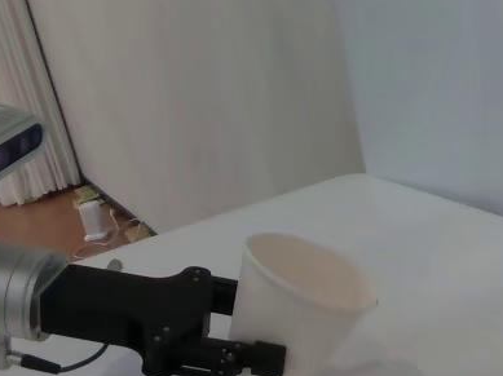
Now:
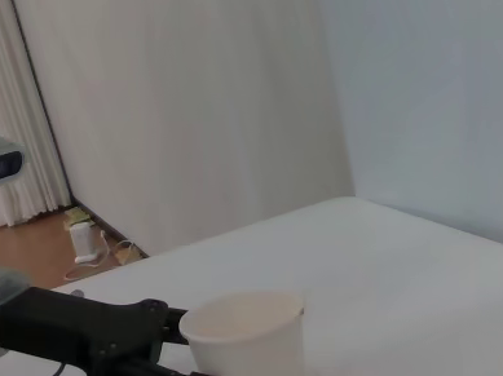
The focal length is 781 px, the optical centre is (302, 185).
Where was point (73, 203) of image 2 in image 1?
[82, 182]
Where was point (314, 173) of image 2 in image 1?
[324, 151]
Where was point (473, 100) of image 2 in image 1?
[488, 74]
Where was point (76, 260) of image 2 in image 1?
[86, 238]
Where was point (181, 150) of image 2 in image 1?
[190, 128]
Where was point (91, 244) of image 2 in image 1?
[100, 223]
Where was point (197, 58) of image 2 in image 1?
[205, 35]
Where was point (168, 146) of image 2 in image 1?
[177, 124]
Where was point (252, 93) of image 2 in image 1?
[261, 70]
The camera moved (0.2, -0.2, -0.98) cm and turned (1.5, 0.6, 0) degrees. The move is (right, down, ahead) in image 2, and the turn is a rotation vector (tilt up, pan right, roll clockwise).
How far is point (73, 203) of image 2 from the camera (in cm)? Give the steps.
Same point in image 1: (82, 182)
Lens distortion: small
Without the rotation = (82, 182) rotated by (-1.5, -0.6, 0) degrees = (73, 202)
Disparity in y = 202 − 203 = -1 px, too small to triangulate
Estimated depth ≈ 356.0 cm
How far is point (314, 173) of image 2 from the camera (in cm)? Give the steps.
Same point in image 1: (324, 151)
Lens distortion: small
Without the rotation = (324, 151) rotated by (-1.5, -0.6, 0) degrees = (316, 171)
Disparity in x = 316 − 314 = 2 px, too small to triangulate
Estimated depth ≈ 125.0 cm
